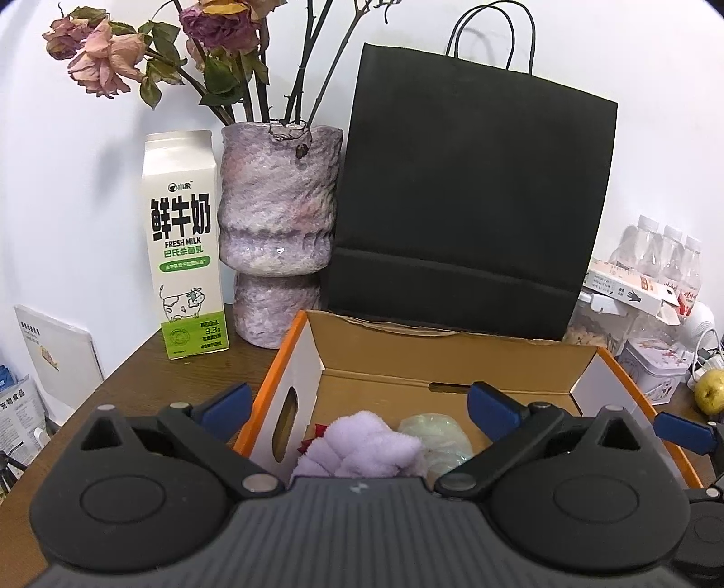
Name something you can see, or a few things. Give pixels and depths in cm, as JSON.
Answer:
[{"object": "mottled purple vase", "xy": [276, 226], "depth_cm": 29.7}, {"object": "milk carton", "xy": [185, 267], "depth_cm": 29.7}, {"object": "black paper bag", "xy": [466, 203], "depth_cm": 28.5}, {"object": "open cardboard box", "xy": [452, 357], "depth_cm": 32.5}, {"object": "fluffy lilac towel", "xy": [366, 448], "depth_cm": 16.7}]

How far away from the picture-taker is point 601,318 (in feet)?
1.048

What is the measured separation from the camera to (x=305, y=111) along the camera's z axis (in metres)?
0.363

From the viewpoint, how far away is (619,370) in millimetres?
268

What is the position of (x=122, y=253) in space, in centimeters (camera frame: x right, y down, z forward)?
(-41.5, -8.3, 48.1)

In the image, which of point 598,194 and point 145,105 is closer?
point 598,194

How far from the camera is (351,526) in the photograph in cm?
4.8

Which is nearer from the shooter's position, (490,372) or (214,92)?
(214,92)

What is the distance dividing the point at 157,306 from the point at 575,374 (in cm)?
45.8

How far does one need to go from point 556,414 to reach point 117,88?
0.347m

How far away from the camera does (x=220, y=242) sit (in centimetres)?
32.1

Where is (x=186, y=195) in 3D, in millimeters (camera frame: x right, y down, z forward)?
(-159, -97, 270)

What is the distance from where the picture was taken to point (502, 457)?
0.220ft

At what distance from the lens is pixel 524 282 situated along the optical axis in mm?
301

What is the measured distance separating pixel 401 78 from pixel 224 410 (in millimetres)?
287

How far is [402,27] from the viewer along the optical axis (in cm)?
30.6

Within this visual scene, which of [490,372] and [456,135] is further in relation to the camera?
[490,372]

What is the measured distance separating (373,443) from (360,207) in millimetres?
209
